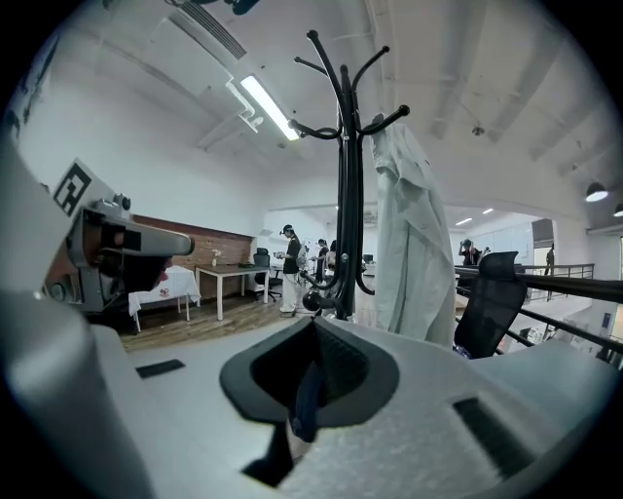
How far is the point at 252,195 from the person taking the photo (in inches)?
123.19

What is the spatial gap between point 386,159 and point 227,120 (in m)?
2.272

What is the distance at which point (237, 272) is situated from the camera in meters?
2.215

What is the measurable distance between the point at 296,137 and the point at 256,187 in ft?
5.410

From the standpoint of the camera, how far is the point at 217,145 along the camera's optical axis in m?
2.182

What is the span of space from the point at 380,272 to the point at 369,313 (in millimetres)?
2918

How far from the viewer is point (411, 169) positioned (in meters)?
0.245

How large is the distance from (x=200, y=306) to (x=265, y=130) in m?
3.305

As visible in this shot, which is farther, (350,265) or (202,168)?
(202,168)

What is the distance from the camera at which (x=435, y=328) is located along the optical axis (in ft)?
0.669

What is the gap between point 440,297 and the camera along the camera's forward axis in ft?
0.644

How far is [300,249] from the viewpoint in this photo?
8.343 ft

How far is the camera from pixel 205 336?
1389mm

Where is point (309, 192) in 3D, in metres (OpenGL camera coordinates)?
(-0.087, 1.201, -3.168)

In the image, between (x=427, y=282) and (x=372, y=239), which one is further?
(x=372, y=239)

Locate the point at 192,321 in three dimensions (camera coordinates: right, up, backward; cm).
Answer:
(-174.5, -108.6, -162.7)

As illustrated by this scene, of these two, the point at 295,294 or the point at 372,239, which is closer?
the point at 295,294

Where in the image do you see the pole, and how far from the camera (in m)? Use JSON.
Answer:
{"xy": [348, 175], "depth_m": 0.271}

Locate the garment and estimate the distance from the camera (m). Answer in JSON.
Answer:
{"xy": [414, 234], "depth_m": 0.254}
